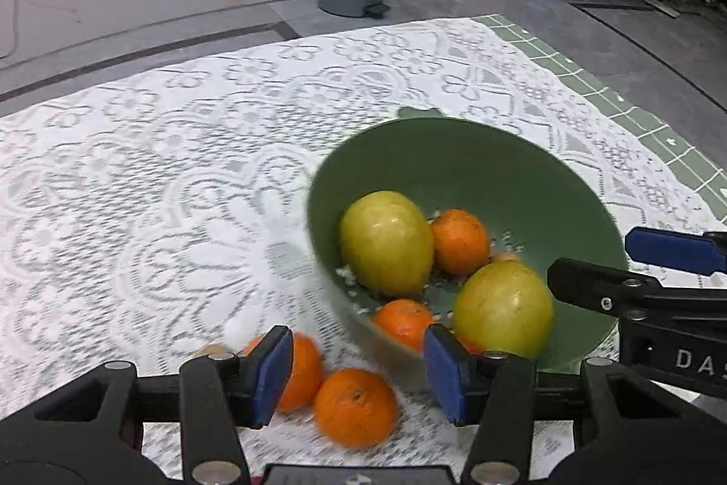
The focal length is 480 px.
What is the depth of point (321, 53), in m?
0.542
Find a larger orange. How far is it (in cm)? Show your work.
Pixel: (307, 365)
Edge pixels: (296, 409), (311, 338)
Apparent size = √((311 − 296)² + (409 − 338)²) = 73 px
Real size ≈ 4.0 cm
Depth = focal length × real size ÷ apparent size = 480 × 4.0 ÷ 73 = 26.3 cm
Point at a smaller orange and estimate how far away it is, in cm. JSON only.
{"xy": [356, 410], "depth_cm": 22.7}
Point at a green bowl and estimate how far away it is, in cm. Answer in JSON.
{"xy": [533, 204], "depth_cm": 33.1}
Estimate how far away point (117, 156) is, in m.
0.389
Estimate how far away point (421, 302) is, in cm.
31.6
